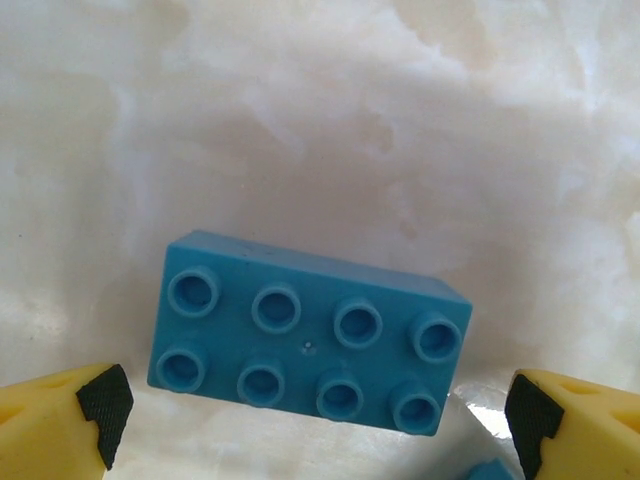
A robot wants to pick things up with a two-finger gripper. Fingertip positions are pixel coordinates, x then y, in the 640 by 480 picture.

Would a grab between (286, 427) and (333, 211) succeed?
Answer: Yes

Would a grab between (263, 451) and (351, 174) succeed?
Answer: Yes

